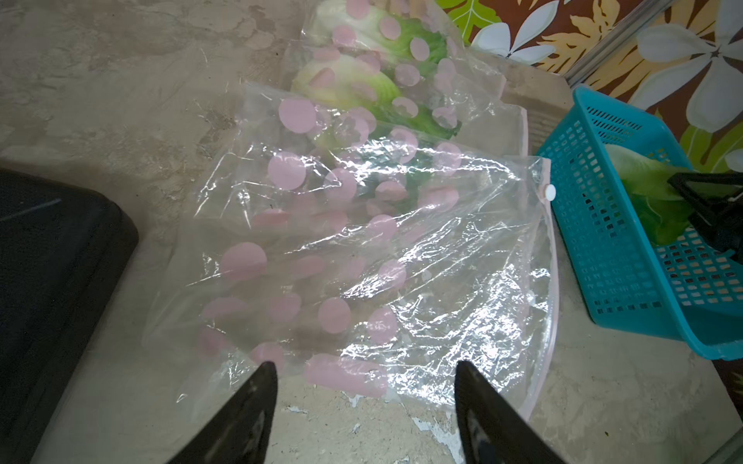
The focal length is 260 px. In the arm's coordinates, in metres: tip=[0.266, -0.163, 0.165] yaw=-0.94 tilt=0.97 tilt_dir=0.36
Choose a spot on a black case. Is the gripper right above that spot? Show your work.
Black case: pixel (68, 236)
Going straight down, the gripper lands at: (305, 368)
Offset right in the picture ≈ -0.153 m
Offset up in the picture ≈ 0.066 m
Picture right, in the arm's axes = (cos(yaw), sin(yaw)) = (cos(-0.94), sin(-0.94)) = (0.590, -0.808)
Picture up, in the arm's axes = (-sin(yaw), cos(yaw)) = (0.808, 0.590)
Move = offset right × picture right + offset up × picture up = -0.153 × (0.590, -0.808) + 0.066 × (0.808, 0.590) = (-0.037, 0.163) m
Goal = tip + move = (0.266, -0.163) + (-0.037, 0.163) = (0.229, 0.000) m
Length of the move = √((-0.037)² + 0.163²) = 0.167 m
Lined up (within 0.02 m)? 0.167 ≥ 0.02, so no
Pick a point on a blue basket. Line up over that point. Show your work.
Blue basket: pixel (669, 292)
Going straight down, the gripper lands at: (305, 368)
Offset right in the picture ≈ 0.364 m
Offset up in the picture ≈ 0.068 m
Picture right, in the arm's axes = (cos(yaw), sin(yaw)) = (cos(-0.94), sin(-0.94)) = (0.590, -0.808)
Picture up, in the arm's axes = (-sin(yaw), cos(yaw)) = (0.808, 0.590)
Move = offset right × picture right + offset up × picture up = 0.364 × (0.590, -0.808) + 0.068 × (0.808, 0.590) = (0.270, -0.254) m
Goal = tip + move = (0.266, -0.163) + (0.270, -0.254) = (0.536, -0.417) m
Length of the move = √(0.270² + (-0.254)²) = 0.371 m
Lined up before the move (within 0.02 m)? 0.371 ≥ 0.02, so no
